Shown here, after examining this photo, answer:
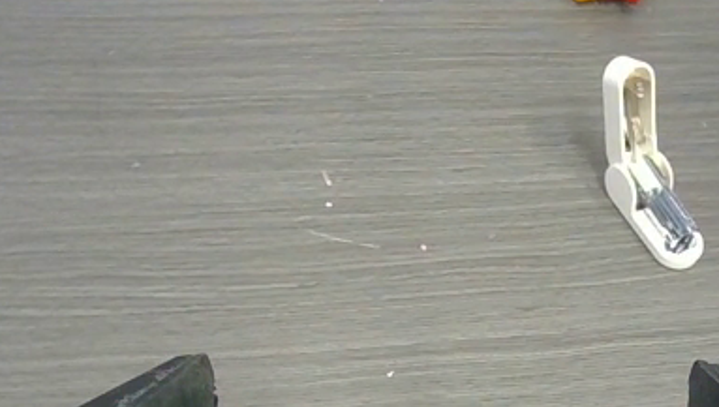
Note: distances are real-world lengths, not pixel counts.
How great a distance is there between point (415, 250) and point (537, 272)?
0.064 m

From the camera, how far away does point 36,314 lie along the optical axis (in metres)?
0.400

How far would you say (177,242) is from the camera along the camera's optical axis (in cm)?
42.2

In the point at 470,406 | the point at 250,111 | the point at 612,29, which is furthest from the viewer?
the point at 612,29

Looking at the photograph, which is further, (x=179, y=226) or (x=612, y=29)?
(x=612, y=29)

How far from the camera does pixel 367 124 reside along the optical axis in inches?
18.32

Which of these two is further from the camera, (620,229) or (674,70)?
(674,70)

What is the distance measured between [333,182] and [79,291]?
0.136m

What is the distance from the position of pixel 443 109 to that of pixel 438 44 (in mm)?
52

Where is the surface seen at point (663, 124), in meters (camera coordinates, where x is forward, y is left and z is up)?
(0.464, -0.179, 0.047)

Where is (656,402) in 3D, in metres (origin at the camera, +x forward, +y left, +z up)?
(0.366, -0.141, -0.094)

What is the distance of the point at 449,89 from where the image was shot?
0.481 metres

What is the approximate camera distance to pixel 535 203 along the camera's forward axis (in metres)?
0.434

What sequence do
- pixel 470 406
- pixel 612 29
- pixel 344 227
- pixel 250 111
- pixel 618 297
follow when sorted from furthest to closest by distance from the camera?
1. pixel 612 29
2. pixel 250 111
3. pixel 344 227
4. pixel 618 297
5. pixel 470 406

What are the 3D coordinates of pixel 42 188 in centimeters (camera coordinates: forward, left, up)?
(44.2, 16.1, 0.7)

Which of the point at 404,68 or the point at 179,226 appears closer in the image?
the point at 179,226

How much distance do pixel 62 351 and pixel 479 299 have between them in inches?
7.78

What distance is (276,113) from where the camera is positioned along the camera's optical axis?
1.543 ft

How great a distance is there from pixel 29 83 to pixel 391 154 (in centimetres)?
20.6

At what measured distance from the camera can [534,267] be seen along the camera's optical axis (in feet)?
1.346

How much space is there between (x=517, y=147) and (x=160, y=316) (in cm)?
21.0

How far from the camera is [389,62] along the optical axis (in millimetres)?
493

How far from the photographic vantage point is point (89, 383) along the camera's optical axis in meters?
0.379
